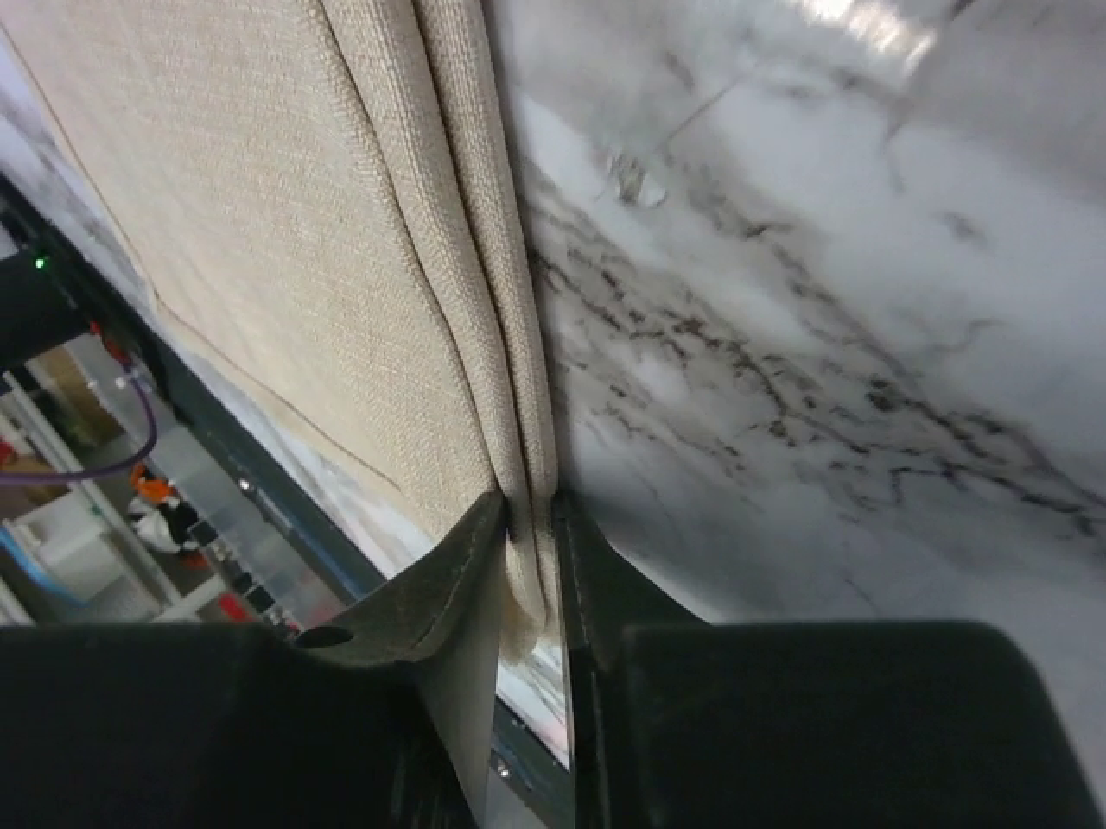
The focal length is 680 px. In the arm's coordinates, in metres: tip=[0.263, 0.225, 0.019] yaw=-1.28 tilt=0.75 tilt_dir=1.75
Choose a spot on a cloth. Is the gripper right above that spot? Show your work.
Cloth: at (294, 159)
Spot straight below the gripper: (530, 507)
Offset right in the image ~ -0.067 m
Offset up in the image ~ 0.059 m
Image right, in the arm's axes = (cos(yaw), sin(yaw)) = (cos(-1.28), sin(-1.28)) = (0.287, -0.958)
Image up, in the arm's axes = (-sin(yaw), cos(yaw)) = (0.958, 0.287)
Move = offset right * image right + offset up * image up = -0.067 * (0.287, -0.958) + 0.059 * (0.958, 0.287) = (0.037, 0.081) m
Goal = tip + move = (0.263, 0.225) + (0.037, 0.081) = (0.300, 0.306) m
Distance to move = sqrt(0.037**2 + 0.081**2) = 0.089 m
Lined up (within 0.02 m)? 0.089 >= 0.02, so no
